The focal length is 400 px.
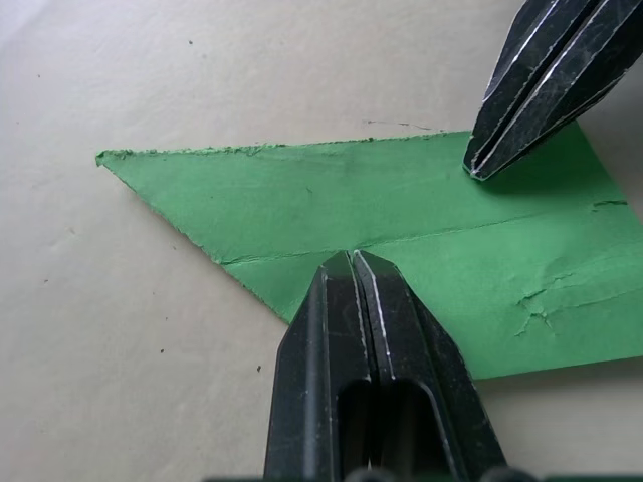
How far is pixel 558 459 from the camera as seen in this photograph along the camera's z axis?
90 millimetres

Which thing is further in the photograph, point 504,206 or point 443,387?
point 504,206

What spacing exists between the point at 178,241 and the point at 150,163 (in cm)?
2.3

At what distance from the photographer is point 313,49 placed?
14.1 cm

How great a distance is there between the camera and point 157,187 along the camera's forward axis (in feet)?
0.341

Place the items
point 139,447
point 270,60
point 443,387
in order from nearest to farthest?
1. point 443,387
2. point 139,447
3. point 270,60

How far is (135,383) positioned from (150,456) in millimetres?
17

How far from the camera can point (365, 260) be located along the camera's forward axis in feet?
0.271

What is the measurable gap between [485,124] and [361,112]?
0.040 metres

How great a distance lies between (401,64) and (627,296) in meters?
0.097

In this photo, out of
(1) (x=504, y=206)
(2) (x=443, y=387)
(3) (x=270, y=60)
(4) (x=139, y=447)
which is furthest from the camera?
(3) (x=270, y=60)

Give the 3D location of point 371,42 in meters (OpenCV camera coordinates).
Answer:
(0.018, -0.071, 0.142)

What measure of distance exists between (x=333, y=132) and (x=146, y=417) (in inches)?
3.70

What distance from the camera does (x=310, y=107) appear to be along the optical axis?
0.130m

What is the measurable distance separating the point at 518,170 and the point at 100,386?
127mm

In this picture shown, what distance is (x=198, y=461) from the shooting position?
8.4 centimetres

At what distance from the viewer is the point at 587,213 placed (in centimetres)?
11.4

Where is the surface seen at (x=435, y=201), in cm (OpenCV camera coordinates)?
(3.2, -1.1, 11.1)

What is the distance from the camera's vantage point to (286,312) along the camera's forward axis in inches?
3.83

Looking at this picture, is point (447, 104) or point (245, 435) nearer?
point (245, 435)

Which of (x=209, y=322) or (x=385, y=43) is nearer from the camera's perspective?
(x=209, y=322)

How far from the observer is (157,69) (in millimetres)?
136

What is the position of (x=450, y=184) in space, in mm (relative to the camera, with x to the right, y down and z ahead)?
(37, -16, 113)
